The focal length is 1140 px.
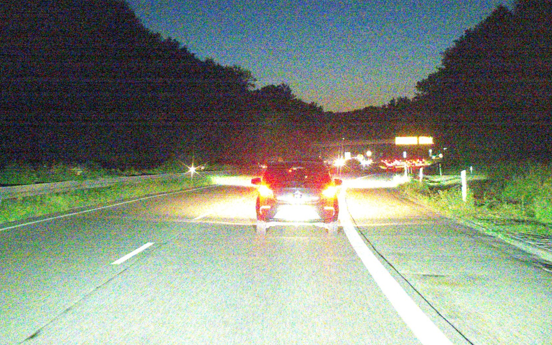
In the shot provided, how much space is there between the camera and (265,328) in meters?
10.3

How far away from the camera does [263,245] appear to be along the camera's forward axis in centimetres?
1998

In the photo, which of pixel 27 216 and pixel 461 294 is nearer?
pixel 461 294

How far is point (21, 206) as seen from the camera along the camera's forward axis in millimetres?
26983

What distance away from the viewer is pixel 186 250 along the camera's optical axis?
18754 mm

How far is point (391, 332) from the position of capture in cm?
1016

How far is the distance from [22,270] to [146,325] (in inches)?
206

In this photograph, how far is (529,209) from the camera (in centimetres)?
3239

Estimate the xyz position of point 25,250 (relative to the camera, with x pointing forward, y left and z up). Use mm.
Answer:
(18539, 4055, -1262)

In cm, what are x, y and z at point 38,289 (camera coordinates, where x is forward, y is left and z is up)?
(1312, 272, -133)

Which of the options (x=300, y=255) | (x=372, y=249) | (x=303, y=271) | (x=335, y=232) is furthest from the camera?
(x=335, y=232)

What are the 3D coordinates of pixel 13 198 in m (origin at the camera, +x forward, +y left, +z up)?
(28.02, 6.41, -0.62)

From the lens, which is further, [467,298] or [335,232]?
[335,232]

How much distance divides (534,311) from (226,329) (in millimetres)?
3397

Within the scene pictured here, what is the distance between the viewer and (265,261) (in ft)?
55.8

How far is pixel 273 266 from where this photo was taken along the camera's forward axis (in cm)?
1624

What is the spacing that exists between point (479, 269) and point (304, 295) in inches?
160

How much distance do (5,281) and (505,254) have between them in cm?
887

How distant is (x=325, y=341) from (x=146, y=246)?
10.2 metres

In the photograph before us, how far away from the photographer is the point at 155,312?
37.1 feet

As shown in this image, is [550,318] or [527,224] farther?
[527,224]

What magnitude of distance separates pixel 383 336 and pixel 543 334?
148cm

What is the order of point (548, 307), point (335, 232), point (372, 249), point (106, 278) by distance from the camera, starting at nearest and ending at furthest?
point (548, 307) → point (106, 278) → point (372, 249) → point (335, 232)
